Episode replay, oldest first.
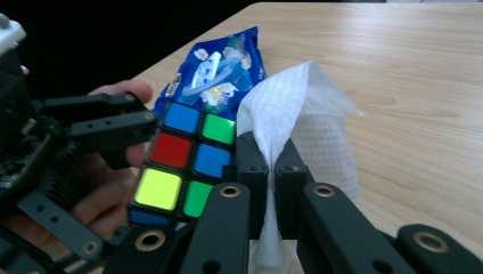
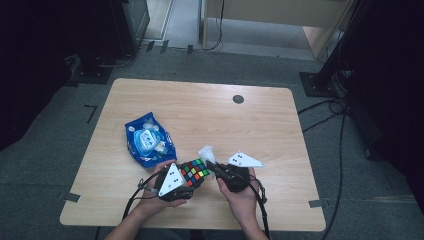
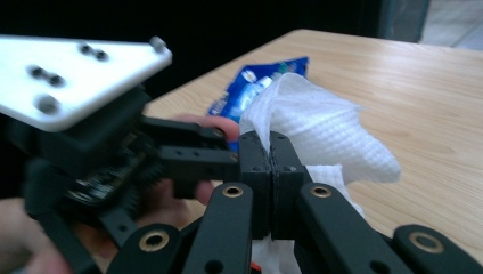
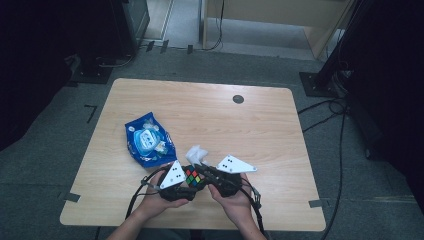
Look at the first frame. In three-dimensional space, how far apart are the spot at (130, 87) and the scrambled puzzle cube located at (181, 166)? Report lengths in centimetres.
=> I'd say 9.8 cm.
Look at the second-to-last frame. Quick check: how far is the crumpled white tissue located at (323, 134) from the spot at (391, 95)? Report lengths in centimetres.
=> ~28.0 cm
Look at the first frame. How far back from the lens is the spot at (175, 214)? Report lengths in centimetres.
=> Roughly 8.8 cm.
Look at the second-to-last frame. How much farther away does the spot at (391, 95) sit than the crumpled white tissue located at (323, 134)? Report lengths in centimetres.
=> Roughly 21.7 cm farther from the camera.
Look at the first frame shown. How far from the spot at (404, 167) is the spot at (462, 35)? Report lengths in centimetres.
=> My estimate is 22.6 cm.
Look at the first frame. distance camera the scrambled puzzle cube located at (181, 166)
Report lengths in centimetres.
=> 9.8 cm.
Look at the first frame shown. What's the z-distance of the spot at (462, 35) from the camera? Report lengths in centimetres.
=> I'd say 30.0 cm.
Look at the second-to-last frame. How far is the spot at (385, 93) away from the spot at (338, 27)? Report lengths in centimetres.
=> Somewhere around 107.3 cm.
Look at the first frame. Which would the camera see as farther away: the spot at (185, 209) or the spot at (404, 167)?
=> That's the spot at (404, 167).
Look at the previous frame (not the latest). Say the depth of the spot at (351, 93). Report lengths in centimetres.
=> Maybe 36.4 cm.
